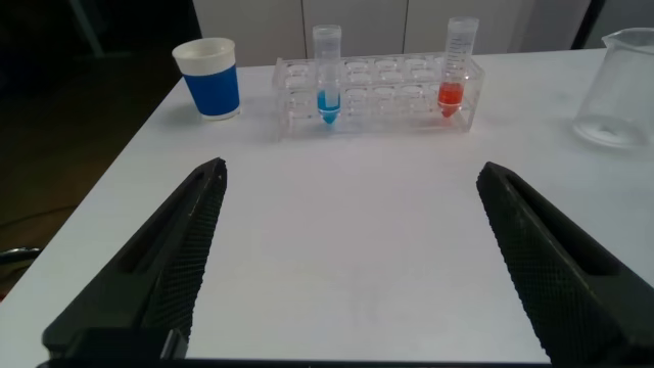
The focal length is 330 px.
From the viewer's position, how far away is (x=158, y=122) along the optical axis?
46.8 cm

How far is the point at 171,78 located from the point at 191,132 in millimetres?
2368

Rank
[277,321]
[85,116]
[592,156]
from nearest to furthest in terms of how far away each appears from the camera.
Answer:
[277,321]
[592,156]
[85,116]

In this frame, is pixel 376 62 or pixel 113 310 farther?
pixel 376 62

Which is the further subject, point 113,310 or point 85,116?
point 85,116

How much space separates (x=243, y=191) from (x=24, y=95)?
302.3cm

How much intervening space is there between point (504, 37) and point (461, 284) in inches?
43.25

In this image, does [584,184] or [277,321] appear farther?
[584,184]

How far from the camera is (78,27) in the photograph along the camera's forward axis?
2774 mm

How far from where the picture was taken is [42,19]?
253.5 cm

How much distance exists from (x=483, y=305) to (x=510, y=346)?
0.030 metres

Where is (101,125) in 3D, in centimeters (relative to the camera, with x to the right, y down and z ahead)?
(-136.5, -35.8, 203.7)

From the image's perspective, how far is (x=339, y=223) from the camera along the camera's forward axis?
30.4 centimetres

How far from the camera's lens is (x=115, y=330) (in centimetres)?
6.1

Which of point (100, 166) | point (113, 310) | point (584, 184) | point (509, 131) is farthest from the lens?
point (100, 166)

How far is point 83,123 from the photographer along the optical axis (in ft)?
6.793

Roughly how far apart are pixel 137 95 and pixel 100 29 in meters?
1.158

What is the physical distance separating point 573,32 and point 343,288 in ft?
4.606

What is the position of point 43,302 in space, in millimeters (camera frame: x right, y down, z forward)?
(-220, 94, 259)

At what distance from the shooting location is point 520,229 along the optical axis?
0.093 meters

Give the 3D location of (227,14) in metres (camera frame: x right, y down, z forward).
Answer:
(-0.322, -0.576, 1.126)

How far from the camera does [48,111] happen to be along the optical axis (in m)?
2.200

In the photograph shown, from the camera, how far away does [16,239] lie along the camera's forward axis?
1361 mm
